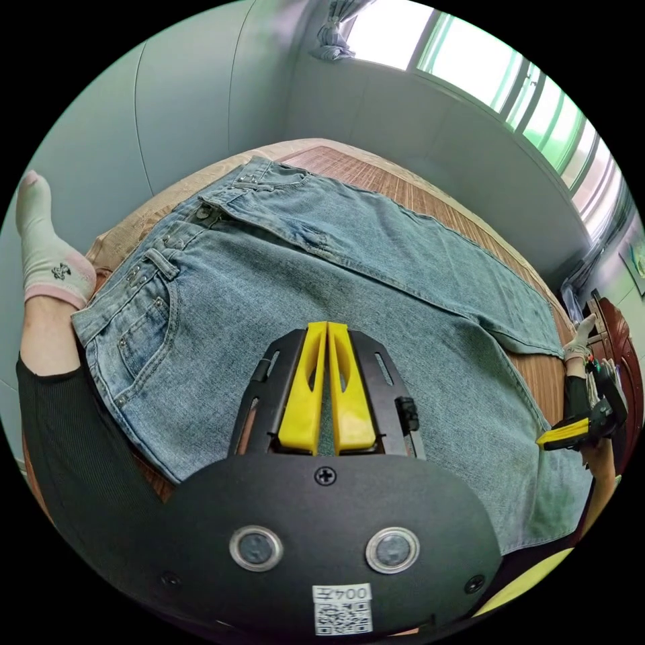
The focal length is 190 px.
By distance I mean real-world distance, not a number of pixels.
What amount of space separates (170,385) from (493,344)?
37.7cm

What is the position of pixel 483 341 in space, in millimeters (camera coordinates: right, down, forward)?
(215, 18, 202)

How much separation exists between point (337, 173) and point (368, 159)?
0.305m

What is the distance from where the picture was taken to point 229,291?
0.171m

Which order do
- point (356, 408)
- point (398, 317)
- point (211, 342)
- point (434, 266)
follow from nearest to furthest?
point (356, 408) < point (211, 342) < point (398, 317) < point (434, 266)

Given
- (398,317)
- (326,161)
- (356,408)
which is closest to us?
(356,408)

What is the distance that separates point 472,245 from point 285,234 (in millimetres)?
505

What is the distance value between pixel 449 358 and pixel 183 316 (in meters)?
0.289

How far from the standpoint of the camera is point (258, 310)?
0.171 metres

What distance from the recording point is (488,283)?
326mm

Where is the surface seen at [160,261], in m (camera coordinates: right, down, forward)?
(-0.188, -0.077, 0.161)

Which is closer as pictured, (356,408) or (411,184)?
(356,408)

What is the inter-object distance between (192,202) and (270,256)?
0.586ft

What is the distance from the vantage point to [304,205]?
10.75 inches

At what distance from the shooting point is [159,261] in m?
0.160

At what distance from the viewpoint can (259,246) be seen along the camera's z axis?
0.195m

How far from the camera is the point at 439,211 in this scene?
44.9 cm

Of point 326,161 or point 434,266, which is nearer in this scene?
point 434,266

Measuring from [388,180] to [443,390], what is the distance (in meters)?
0.607

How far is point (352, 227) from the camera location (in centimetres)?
27.3

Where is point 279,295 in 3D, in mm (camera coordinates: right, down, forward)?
(-44, -32, 183)

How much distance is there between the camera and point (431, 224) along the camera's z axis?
36.8 cm

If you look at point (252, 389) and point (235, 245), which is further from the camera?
point (235, 245)
